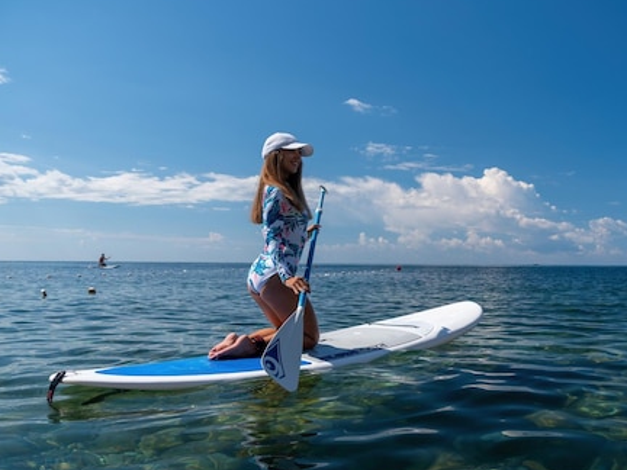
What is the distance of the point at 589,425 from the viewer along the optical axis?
372 cm

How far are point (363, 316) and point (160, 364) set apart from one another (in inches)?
321

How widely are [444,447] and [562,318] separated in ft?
32.5

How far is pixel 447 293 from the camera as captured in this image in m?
24.9

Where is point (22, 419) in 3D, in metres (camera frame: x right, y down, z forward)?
(-2.55, 1.64, 4.51)

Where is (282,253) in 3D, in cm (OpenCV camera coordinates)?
(-32, 20, 519)

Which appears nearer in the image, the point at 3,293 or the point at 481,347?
the point at 481,347

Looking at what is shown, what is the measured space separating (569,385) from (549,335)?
403 centimetres

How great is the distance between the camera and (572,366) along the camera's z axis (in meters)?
5.98

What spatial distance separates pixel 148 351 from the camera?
26.2 feet

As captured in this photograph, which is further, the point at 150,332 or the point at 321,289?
the point at 321,289

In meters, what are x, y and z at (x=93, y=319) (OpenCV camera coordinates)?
(-5.56, 2.18, 12.82)

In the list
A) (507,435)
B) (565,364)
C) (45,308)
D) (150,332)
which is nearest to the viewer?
(507,435)

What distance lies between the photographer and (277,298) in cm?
538

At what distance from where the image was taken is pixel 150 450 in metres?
3.65

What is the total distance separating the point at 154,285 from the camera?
33.6m

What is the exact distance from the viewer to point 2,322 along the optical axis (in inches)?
481

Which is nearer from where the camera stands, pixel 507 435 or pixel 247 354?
pixel 507 435

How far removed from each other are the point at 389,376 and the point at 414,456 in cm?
229

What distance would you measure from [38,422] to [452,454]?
3531 millimetres

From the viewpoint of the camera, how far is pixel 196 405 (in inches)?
186

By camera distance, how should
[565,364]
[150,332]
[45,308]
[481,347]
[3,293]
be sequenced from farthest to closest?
[3,293]
[45,308]
[150,332]
[481,347]
[565,364]

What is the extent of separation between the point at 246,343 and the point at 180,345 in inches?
125
